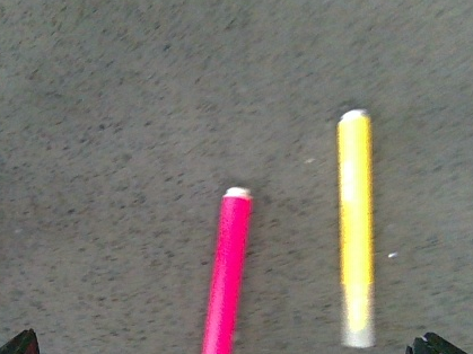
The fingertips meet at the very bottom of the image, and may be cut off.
**Question:** Along the approach vector, what's the offset from the TCP to the pink pen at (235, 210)?
**Answer:** 15.3 cm

**Question:** left or right of the gripper, the yellow marker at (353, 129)?
**Answer:** right

**Question:** Looking down the gripper's axis, how far ahead of the tips is the yellow marker?
**Answer:** 17.3 cm

